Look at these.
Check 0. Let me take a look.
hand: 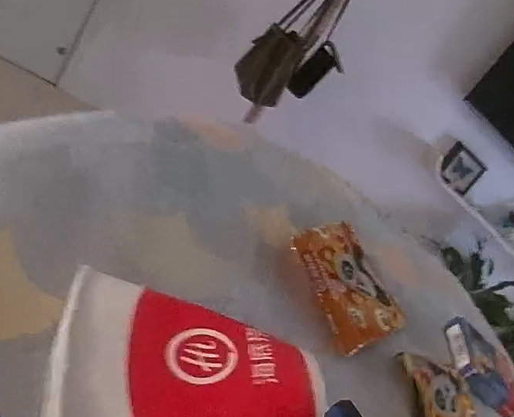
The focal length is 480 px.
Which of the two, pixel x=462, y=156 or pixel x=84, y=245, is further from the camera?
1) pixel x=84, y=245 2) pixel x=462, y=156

2

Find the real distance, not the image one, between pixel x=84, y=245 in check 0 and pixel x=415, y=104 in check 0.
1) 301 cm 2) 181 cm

2

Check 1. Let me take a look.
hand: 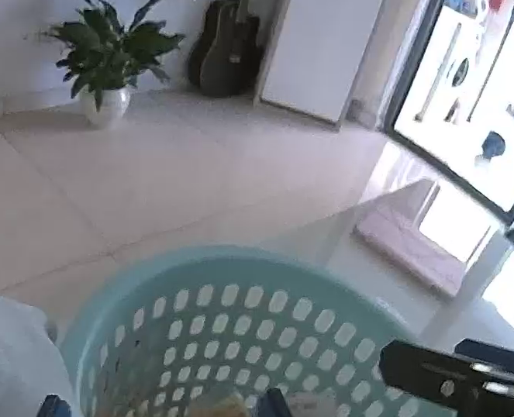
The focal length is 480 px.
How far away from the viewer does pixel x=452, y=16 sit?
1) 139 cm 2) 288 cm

2

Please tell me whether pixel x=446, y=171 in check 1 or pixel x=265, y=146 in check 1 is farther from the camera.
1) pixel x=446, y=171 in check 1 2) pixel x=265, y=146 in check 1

1

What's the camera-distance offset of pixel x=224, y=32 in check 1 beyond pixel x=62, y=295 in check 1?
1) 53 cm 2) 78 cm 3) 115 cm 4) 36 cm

3

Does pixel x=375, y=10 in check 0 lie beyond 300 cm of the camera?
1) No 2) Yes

1

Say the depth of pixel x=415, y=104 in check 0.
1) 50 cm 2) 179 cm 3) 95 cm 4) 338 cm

2

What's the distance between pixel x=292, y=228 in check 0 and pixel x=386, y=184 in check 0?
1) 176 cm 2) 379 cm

1

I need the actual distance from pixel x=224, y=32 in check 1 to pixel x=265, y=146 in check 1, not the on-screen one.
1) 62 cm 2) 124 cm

1

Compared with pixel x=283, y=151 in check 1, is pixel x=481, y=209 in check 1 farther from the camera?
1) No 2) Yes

2

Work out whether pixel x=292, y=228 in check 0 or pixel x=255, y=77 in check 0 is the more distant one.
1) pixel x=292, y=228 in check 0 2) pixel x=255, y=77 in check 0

2

